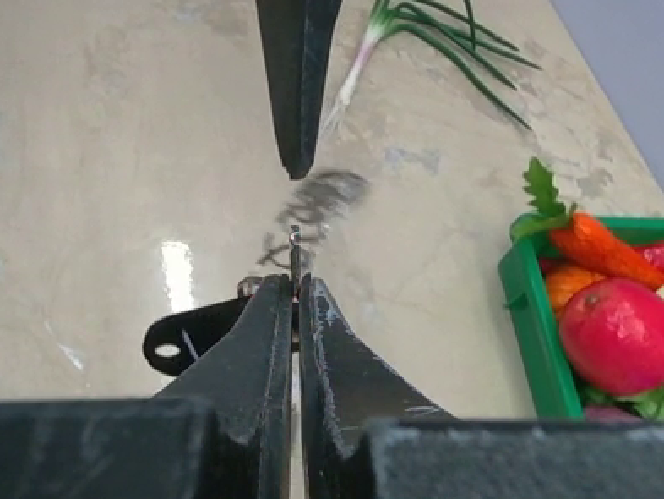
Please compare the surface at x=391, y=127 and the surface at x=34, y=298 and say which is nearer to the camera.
surface at x=34, y=298
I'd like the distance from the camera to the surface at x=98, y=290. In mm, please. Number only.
491
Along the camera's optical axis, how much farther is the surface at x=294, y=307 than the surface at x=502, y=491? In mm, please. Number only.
93
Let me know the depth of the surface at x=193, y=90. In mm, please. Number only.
598
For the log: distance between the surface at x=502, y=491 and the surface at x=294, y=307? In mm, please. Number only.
94
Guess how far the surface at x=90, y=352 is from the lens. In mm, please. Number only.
469
